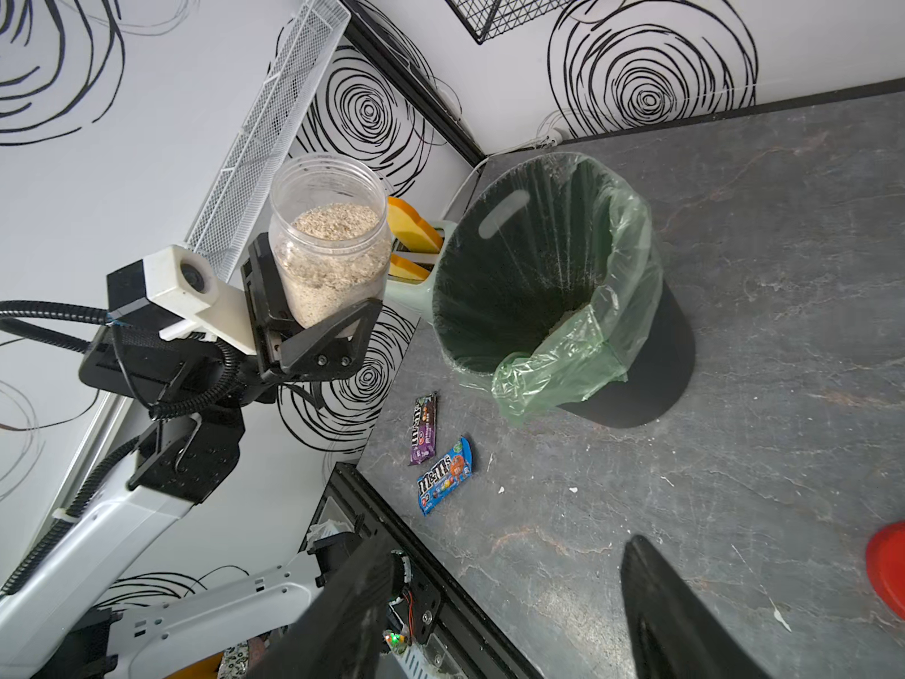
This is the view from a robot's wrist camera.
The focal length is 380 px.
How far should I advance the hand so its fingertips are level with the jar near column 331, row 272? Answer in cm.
That'd be 18.0 cm.
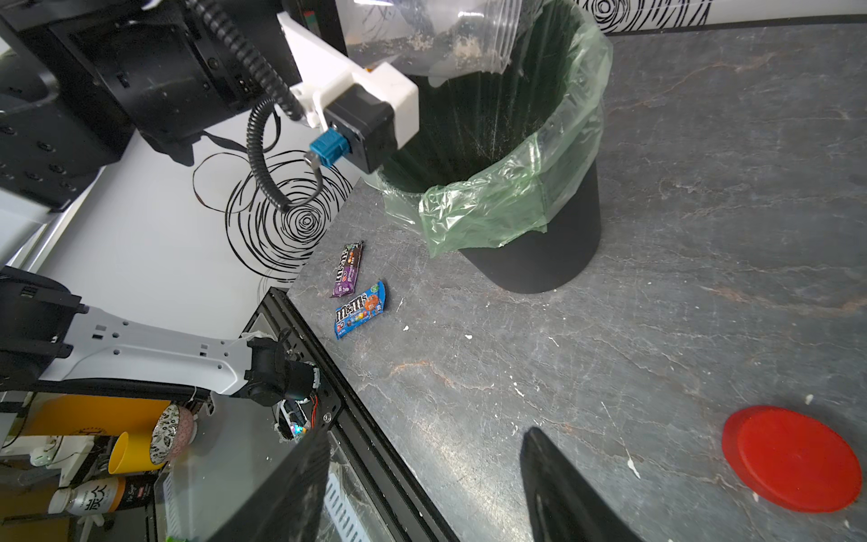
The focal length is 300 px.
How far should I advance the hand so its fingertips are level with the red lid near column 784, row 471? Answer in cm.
That'd be 8.4 cm.
